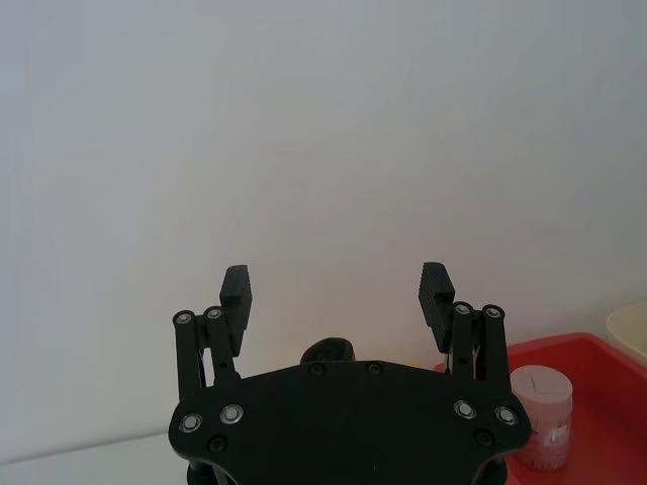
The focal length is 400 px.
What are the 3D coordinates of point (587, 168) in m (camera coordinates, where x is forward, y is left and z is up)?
(0.445, -0.297, 0.089)

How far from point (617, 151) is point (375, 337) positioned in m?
0.347

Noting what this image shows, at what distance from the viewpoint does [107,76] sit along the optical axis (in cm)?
36.9

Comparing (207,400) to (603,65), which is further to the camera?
(603,65)

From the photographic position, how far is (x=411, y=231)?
1.468ft

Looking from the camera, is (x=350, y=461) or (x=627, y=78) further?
(x=627, y=78)

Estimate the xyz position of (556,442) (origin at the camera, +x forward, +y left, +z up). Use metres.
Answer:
(0.343, -0.202, -0.170)

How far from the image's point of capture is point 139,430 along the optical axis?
1.636 ft

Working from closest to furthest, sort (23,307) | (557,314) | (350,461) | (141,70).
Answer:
(350,461) < (141,70) < (23,307) < (557,314)

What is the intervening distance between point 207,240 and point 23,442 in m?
0.354

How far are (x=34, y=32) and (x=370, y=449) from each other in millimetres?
444

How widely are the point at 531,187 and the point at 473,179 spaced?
0.230ft

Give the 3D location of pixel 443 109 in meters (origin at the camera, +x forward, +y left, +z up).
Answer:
(0.409, -0.122, 0.142)

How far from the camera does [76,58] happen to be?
36.2 cm

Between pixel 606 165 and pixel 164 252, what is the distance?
0.501 m

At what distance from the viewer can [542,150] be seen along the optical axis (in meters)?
0.433

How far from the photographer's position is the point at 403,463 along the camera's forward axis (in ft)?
0.293

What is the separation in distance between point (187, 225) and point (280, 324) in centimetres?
15.5

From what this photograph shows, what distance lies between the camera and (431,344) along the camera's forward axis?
49.4 centimetres

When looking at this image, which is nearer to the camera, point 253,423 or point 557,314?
point 253,423

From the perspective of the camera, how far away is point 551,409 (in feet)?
1.086

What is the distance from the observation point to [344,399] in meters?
0.104

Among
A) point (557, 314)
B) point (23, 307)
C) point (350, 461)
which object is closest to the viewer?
point (350, 461)
